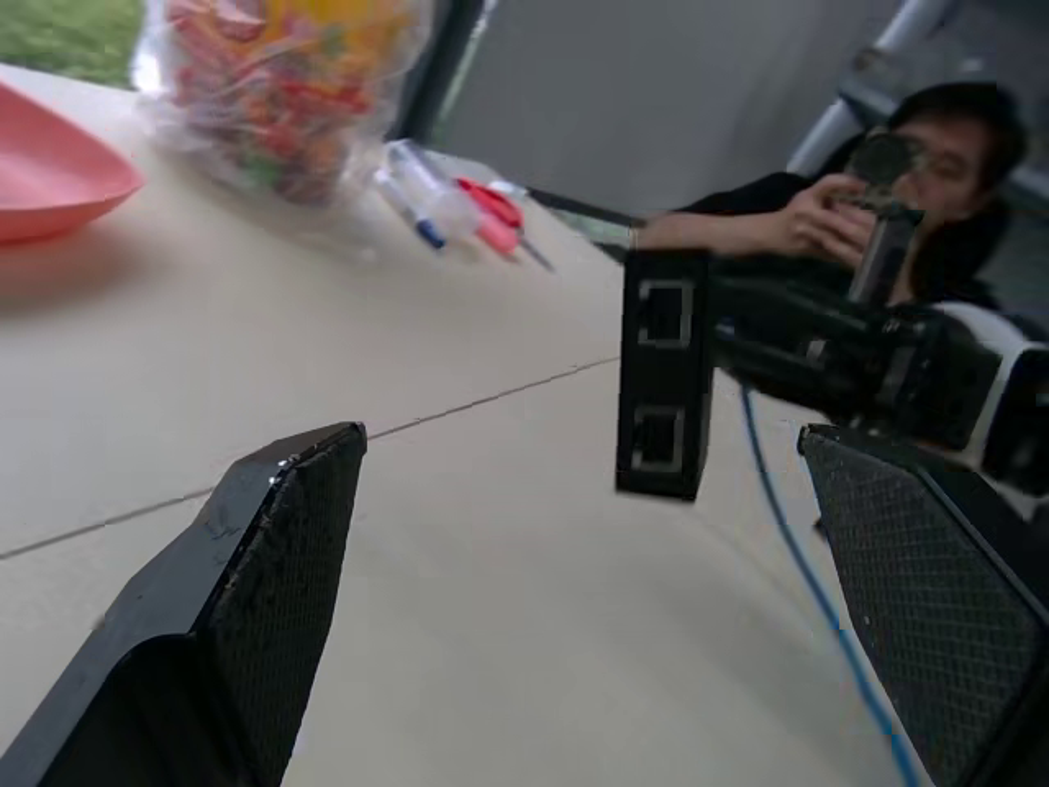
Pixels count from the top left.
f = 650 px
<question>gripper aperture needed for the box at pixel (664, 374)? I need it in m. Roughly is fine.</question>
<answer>Around 0.02 meters.</answer>
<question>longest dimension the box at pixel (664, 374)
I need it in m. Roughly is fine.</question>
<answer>Around 0.06 meters.</answer>
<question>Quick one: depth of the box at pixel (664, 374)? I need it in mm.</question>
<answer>Around 154 millimeters.</answer>
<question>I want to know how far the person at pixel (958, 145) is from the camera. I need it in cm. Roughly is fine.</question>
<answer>Around 94 centimeters.</answer>
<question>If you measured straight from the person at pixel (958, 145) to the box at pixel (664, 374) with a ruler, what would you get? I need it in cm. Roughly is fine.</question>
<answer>Around 106 centimeters.</answer>
